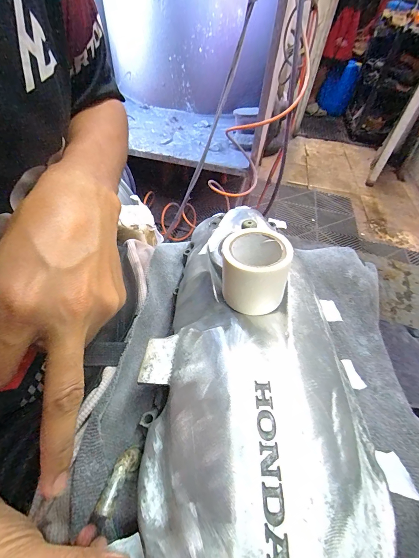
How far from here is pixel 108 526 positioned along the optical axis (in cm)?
18.4

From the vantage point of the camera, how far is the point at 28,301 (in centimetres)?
14.0

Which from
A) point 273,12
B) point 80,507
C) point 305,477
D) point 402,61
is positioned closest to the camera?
point 305,477

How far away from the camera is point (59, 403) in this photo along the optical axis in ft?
0.474

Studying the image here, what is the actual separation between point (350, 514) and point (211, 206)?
1255mm

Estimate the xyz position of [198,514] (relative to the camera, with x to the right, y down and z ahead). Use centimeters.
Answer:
(-0.5, 11.5, 13.5)

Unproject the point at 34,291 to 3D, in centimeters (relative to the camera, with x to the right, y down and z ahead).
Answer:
(-9.1, 0.7, 14.3)

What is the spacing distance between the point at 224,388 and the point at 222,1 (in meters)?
1.397

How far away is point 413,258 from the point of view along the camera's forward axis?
4.048 ft

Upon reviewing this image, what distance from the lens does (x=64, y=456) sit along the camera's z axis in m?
0.149

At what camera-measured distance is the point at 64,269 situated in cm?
15.6

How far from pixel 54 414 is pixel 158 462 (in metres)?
0.069

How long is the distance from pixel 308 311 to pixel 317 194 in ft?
4.886

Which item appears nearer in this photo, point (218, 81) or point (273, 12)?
point (273, 12)

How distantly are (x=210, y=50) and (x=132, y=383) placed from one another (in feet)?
4.489

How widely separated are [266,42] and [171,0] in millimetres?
436

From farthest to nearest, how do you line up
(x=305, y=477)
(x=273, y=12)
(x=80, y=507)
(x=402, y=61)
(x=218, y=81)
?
(x=402, y=61) > (x=218, y=81) > (x=273, y=12) > (x=80, y=507) > (x=305, y=477)

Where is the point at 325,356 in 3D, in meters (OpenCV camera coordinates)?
(0.083, 0.056, 0.197)

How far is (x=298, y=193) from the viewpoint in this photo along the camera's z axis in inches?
62.81

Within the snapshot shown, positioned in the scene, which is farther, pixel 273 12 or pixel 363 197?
pixel 363 197

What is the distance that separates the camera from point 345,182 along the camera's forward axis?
1767 mm

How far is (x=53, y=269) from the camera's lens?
0.153 m
